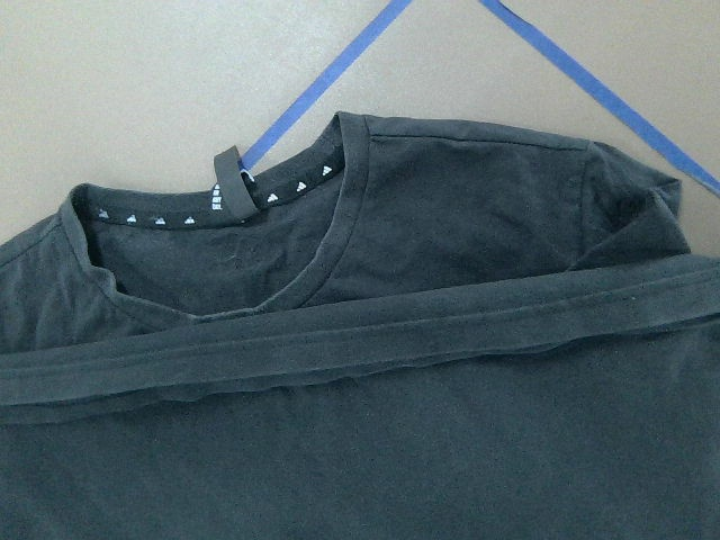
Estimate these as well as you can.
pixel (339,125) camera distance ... 324 millimetres
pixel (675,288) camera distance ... 273 millimetres
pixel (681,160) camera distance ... 298 millimetres
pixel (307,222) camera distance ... 325 millimetres
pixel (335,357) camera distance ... 304 millimetres
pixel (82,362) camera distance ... 323 millimetres
